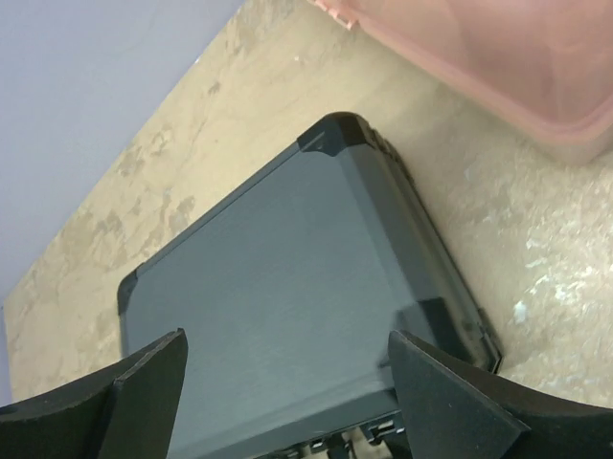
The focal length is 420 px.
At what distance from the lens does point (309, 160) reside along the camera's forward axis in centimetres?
31.3

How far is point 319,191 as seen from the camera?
0.992 feet

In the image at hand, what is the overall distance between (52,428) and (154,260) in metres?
0.37

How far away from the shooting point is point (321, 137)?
0.31 meters

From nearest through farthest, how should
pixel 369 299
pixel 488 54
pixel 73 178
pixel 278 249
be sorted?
pixel 488 54, pixel 369 299, pixel 278 249, pixel 73 178

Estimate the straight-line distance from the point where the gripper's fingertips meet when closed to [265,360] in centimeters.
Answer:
16.7

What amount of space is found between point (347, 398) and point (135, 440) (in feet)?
0.60

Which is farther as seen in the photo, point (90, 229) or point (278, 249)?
point (90, 229)

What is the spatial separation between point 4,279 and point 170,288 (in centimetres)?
64.9

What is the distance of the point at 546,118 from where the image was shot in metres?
0.21

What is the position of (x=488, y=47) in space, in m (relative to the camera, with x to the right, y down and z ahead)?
(0.088, -0.089, 0.204)

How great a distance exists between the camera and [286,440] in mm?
281

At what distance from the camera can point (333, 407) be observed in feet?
0.85

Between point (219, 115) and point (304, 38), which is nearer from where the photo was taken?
point (304, 38)

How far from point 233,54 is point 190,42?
0.07 m

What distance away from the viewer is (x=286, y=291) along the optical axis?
0.30 m

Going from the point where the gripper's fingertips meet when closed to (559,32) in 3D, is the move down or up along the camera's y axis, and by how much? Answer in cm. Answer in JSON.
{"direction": "up", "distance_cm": 12.1}

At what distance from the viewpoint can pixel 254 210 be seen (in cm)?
33.8

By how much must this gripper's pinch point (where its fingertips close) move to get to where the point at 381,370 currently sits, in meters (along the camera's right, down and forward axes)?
(0.050, 0.045, 0.098)

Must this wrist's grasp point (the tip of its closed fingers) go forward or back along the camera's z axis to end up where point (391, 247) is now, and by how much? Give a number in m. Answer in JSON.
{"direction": "forward", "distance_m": 0.116}

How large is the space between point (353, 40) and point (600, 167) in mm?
262

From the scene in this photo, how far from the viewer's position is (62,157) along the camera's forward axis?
0.64 meters

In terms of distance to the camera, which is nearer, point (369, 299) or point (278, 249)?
point (369, 299)

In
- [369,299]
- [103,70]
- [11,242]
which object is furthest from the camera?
[11,242]

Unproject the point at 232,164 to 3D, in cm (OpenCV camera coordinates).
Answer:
(-9.3, -8.0, 51.6)

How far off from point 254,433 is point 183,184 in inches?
14.53

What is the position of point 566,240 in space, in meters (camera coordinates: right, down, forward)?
(0.189, 0.008, 0.305)
